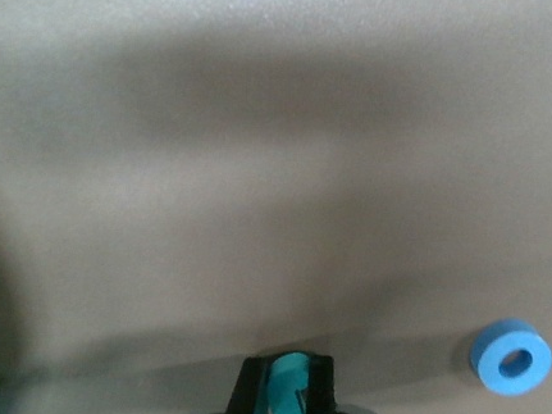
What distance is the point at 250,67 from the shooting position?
0.13 metres

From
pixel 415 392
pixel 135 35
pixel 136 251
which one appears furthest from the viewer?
pixel 415 392

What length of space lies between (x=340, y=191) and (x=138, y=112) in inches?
2.31

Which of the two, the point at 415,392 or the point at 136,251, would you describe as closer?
the point at 136,251

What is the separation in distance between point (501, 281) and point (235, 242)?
85 mm

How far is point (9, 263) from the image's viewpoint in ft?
0.48

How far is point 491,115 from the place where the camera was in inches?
5.27

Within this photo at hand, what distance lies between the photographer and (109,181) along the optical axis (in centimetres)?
14.0

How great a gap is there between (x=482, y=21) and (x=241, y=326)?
11.2cm

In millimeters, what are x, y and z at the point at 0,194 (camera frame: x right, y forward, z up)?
(-74, 140, 4)

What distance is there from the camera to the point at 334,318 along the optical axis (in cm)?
15.6

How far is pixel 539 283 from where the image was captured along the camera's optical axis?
0.502 ft

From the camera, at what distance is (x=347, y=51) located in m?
0.13

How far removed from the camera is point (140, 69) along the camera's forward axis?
130mm

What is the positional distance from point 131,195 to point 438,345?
0.353 feet

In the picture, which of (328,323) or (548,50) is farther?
(328,323)

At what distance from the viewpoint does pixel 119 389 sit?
0.16 m

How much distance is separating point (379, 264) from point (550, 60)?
0.246ft

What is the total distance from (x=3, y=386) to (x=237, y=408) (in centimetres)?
8.0

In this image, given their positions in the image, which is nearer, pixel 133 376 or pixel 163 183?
pixel 163 183

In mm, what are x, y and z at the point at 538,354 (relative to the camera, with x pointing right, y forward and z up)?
(85, 155, -48)

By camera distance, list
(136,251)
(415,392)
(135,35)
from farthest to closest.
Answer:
(415,392) → (136,251) → (135,35)

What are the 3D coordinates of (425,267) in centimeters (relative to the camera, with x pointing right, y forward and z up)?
(4.6, 15.0, -1.9)
